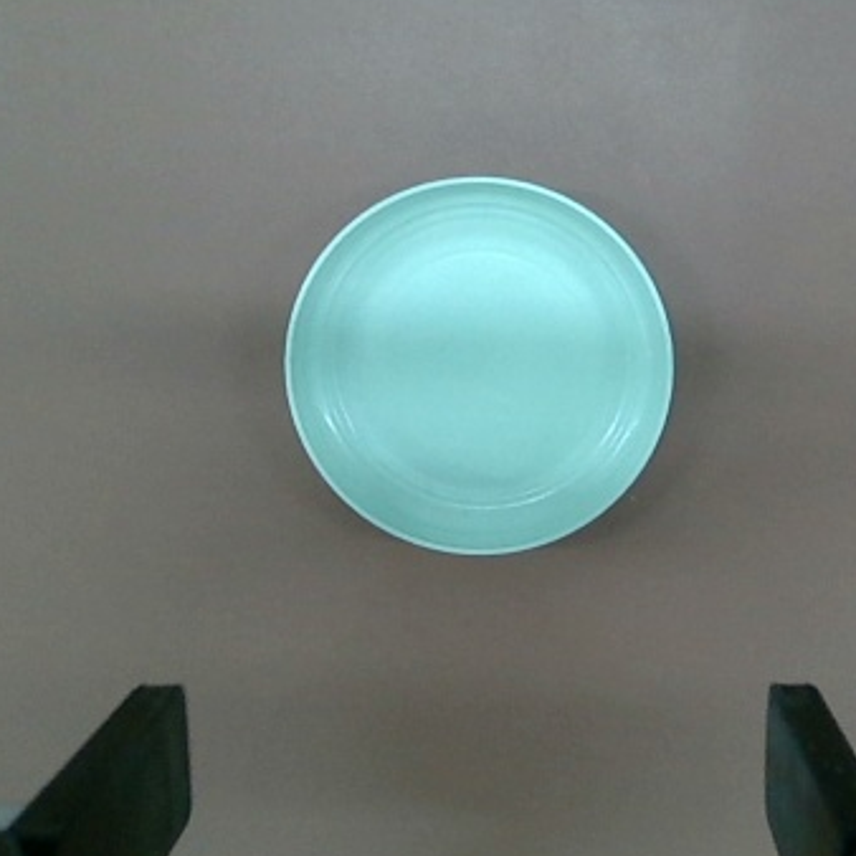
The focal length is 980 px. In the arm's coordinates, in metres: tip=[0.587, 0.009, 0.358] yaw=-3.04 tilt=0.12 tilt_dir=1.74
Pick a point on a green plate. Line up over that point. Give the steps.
Green plate: pixel (479, 360)
Spot straight below the gripper: (516, 313)
Error right in the image ≈ -0.021 m
Error up in the image ≈ -0.025 m
Image right, in the arm's axes = (cos(yaw), sin(yaw)) = (cos(-3.04), sin(-3.04)) = (-0.995, -0.101)
Image up, in the arm's axes = (-sin(yaw), cos(yaw)) = (0.101, -0.995)
Move = error right * image right + error up * image up = -0.021 * (-0.995, -0.101) + (-0.025) * (0.101, -0.995) = (0.018, 0.027) m
Target = tip + move = (0.587, 0.009) + (0.018, 0.027) = (0.605, 0.036) m
Distance to move = sqrt(0.018^2 + 0.027^2) = 0.032 m
Lined up to begin with (within 0.02 m)? 0.032 >= 0.02, so no
